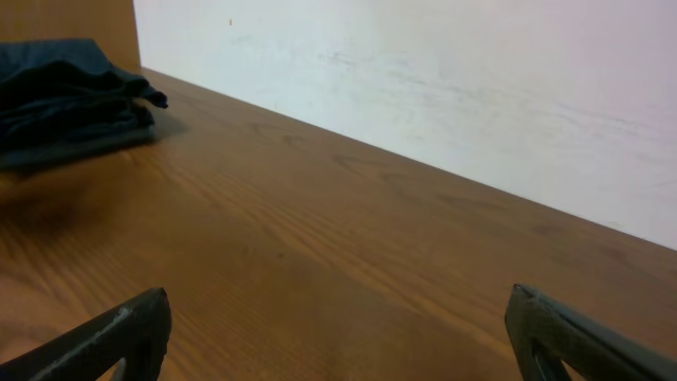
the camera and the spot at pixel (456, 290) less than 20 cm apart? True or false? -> false
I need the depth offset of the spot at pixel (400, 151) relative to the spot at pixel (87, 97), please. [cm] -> Around 19.7 cm deeper.
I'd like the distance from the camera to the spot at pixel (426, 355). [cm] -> Depth: 28.6 cm.
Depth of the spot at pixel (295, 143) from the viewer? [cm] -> I'd say 64.0 cm.
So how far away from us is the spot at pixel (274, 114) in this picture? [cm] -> It's roughly 76.2 cm from the lens.
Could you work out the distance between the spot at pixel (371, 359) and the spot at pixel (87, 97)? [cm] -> That's roughly 48.3 cm.
